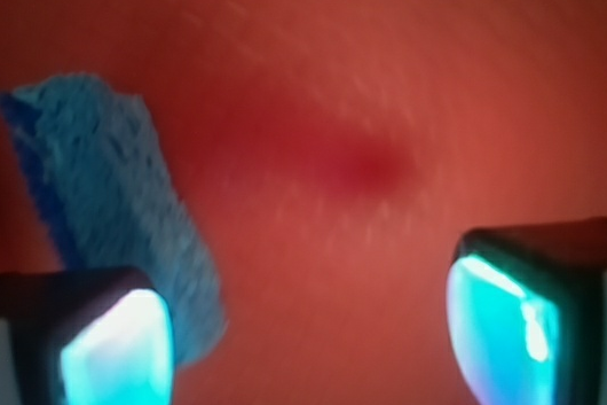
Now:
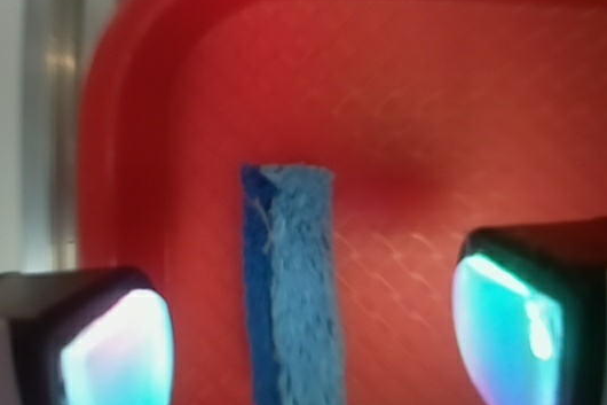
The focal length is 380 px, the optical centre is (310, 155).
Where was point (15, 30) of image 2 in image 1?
out of view
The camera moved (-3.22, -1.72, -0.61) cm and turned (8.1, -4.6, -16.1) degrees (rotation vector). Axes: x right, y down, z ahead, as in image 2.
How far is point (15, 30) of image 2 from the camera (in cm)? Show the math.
In image 1: out of view, so can't triangulate
Depth by eye: about 12.1 cm
